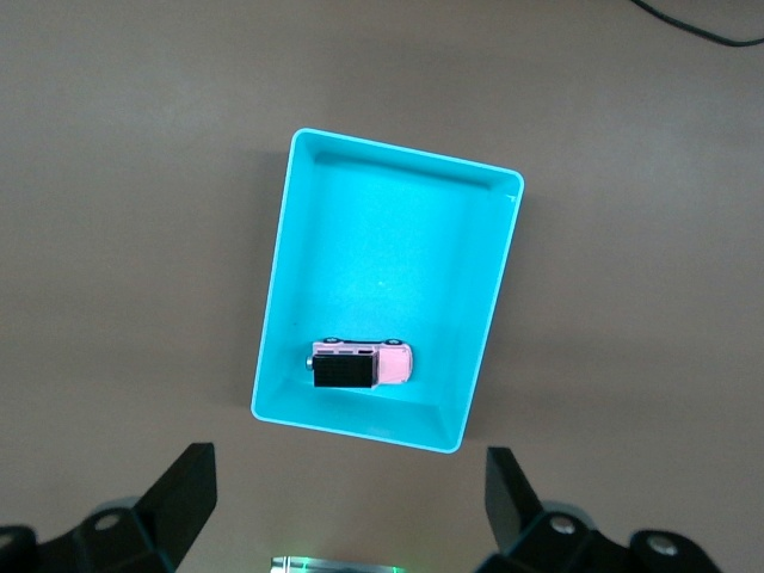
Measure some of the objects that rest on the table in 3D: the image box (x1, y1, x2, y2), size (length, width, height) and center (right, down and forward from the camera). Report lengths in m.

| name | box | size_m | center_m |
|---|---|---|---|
| blue plastic tray | [252, 129, 523, 452] | [0.305, 0.230, 0.094] | [-0.002, 0.006, 0.514] |

